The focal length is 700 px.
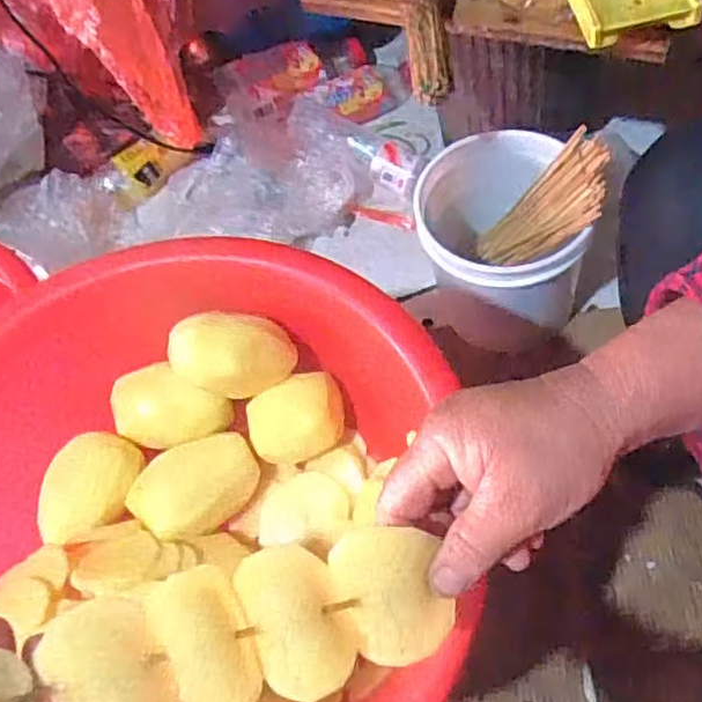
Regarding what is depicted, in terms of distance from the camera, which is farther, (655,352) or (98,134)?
(98,134)

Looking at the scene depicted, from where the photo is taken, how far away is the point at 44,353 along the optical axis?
50.5 cm

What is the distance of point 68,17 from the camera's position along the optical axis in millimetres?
687

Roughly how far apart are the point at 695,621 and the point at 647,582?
5.4 centimetres

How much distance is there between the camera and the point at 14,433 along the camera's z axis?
51.0cm

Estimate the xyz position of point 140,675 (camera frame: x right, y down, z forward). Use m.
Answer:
(-0.079, 0.126, 0.294)

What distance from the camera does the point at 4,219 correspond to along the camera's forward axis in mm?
946

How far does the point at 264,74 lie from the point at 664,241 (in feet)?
1.88

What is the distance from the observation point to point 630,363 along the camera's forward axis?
0.964 ft

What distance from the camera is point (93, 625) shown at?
296mm

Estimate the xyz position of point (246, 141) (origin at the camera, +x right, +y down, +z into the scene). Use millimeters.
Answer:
(-131, -282, 968)

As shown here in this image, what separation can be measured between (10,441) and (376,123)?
0.66 m

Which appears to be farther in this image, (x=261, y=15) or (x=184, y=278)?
(x=261, y=15)

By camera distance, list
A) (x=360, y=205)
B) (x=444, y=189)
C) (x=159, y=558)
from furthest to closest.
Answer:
(x=360, y=205) > (x=444, y=189) > (x=159, y=558)

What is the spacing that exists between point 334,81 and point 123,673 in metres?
0.84

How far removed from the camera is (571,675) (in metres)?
0.62

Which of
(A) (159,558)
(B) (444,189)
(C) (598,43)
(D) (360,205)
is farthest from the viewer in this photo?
(D) (360,205)

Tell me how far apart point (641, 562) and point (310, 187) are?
59.7cm

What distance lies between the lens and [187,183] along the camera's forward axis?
975 millimetres

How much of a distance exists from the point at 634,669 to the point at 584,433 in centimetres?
44.6

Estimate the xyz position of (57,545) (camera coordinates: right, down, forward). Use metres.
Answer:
(-0.181, 0.123, 0.488)

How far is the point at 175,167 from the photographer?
98.1 centimetres
